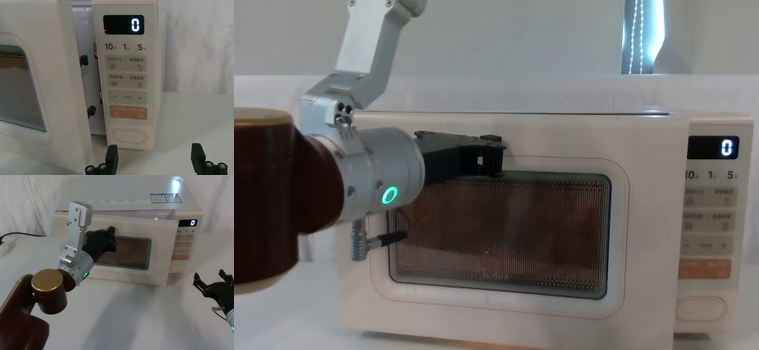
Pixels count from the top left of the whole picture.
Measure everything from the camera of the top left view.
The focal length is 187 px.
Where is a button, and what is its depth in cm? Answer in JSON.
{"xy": [130, 136], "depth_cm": 30.8}
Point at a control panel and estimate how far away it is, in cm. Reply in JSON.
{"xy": [130, 67], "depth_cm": 25.8}
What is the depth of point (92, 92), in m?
0.289
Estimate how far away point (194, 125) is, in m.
0.410
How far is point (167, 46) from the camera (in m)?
0.598
